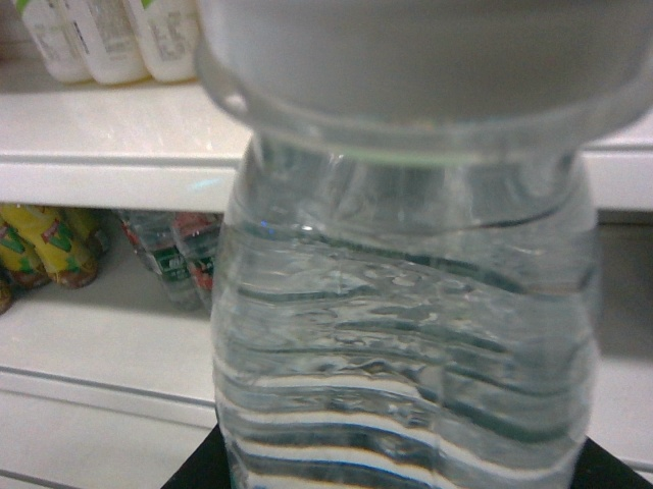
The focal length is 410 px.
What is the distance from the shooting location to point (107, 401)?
485mm

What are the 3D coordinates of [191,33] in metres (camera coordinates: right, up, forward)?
(-0.124, 0.193, 0.347)

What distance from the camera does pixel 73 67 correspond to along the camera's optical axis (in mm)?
400

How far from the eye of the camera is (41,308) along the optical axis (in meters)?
0.60

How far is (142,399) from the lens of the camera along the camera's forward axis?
1.536 feet

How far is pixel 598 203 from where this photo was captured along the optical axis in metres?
0.19

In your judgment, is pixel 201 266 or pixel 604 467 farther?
pixel 201 266

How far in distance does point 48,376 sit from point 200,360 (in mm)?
199

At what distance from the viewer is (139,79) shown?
389 millimetres

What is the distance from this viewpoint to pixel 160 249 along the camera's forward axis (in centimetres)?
48.8

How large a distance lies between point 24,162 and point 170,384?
11.55 inches

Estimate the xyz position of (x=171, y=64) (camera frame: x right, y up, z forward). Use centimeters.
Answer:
(-14.4, 17.0, 35.7)

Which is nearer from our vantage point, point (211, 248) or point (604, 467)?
point (604, 467)

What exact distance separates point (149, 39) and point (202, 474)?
37.6cm

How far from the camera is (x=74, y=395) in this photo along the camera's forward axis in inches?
19.59

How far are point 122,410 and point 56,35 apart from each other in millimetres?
410

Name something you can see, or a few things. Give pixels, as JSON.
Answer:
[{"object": "clear ribbed plastic water bottle", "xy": [409, 336]}]
